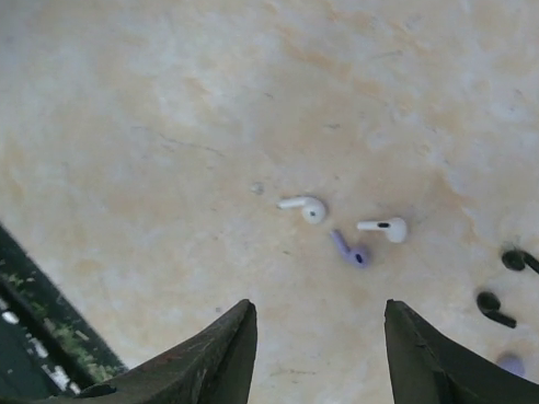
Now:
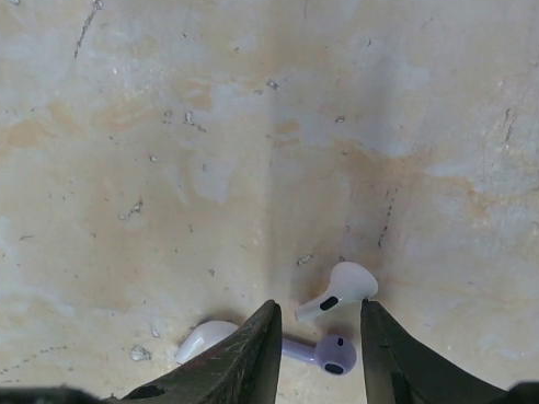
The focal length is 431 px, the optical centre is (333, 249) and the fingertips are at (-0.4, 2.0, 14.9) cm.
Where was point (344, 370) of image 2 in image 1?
[365, 263]
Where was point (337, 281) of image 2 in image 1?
[390, 221]
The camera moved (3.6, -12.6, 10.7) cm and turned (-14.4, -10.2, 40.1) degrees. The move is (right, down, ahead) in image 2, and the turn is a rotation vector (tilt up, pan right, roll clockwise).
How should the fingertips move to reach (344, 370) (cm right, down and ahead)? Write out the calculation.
In image 1: (365, 263)
Lens distortion: small
Corrected for the turn = (365, 263) rotated by (14.4, 10.2, -40.1) degrees = (404, 108)
Parallax in y = 108 − 370 = -262 px
Pixels from centre = 108 − 249 = -141 px
Depth = (focal length × move down − pixels from centre × move ahead) ÷ parallax = (431 × (-12.6) − (-141) × 10.7) ÷ (-262) = (-5430.6 − (-1508.7)) ÷ (-262) = -3921.9 ÷ (-262) = 15.0 cm
Right of the camera = (x − centre x) × depth ÷ focal length = (344 − 333) × 15.0 ÷ 431 = 0.4 cm
Down from the camera = (y − centre y) × depth ÷ focal length = (370 − 249) × 15.0 ÷ 431 = 4.2 cm
From the fingertips = (right, down, depth) − fingertips = (0.4, 4.2, 15.0) − (-0.4, 2.0, 14.9) = (0.8, 2.2, 0.1) cm
Is that point where the fingertips would close? maybe
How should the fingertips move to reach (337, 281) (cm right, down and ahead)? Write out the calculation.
In image 1: (390, 221)
Lens distortion: small
Corrected for the turn = (390, 221) rotated by (14.4, 10.2, -40.1) degrees = (396, 52)
Parallax in y = 52 − 281 = -229 px
Pixels from centre = 52 − 249 = -197 px
Depth = (focal length × move down − pixels from centre × move ahead) ÷ parallax = (431 × (-12.6) − (-197) × 10.7) ÷ (-229) = (-5430.6 − (-2107.9)) ÷ (-229) = -3322.7 ÷ (-229) = 14.5 cm
Right of the camera = (x − centre x) × depth ÷ focal length = (337 − 333) × 14.5 ÷ 431 = 0.1 cm
Down from the camera = (y − centre y) × depth ÷ focal length = (281 − 249) × 14.5 ÷ 431 = 1.1 cm
From the fingertips = (right, down, depth) − fingertips = (0.1, 1.1, 14.5) − (-0.4, 2.0, 14.9) = (0.5, -0.9, -0.4) cm
Is that point where the fingertips would close? yes
